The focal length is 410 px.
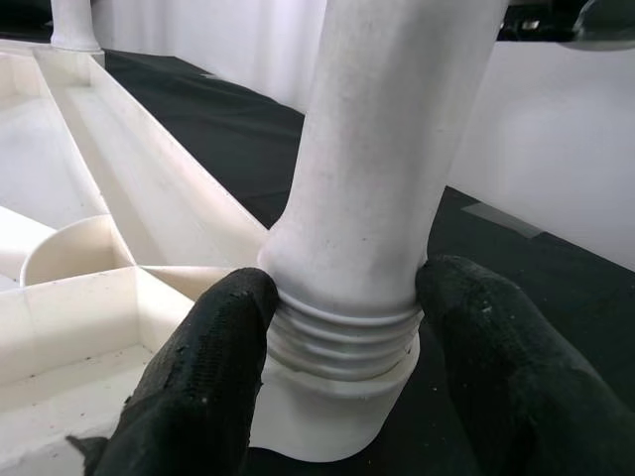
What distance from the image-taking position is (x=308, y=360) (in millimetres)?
108

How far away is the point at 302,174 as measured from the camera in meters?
0.091

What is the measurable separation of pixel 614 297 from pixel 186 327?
34.7 centimetres

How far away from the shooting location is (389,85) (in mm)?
83

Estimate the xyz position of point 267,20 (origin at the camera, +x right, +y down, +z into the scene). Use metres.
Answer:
(-0.090, -0.373, 0.683)

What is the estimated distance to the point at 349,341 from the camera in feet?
0.333

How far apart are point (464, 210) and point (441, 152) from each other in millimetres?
336

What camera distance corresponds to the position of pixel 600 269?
341 millimetres

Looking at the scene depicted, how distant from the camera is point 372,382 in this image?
4.29 inches

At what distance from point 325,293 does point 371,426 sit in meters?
0.052

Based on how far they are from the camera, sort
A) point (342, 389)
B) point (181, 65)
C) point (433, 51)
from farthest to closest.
1. point (181, 65)
2. point (342, 389)
3. point (433, 51)

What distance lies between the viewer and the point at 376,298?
0.099 m

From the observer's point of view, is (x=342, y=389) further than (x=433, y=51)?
Yes

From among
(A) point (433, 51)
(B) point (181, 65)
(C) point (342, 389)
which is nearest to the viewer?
(A) point (433, 51)

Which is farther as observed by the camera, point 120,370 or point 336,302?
point 120,370

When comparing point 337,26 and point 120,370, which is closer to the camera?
point 337,26

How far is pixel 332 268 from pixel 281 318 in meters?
0.020

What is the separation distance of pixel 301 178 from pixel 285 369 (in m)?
0.052

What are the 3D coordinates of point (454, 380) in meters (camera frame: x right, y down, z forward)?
(0.026, 0.027, 0.077)

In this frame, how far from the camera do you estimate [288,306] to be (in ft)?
0.332

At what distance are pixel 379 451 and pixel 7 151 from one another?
30.5 cm

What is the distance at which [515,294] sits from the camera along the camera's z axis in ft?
0.240

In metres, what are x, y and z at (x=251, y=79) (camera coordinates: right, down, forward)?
(-0.129, -0.297, 0.750)
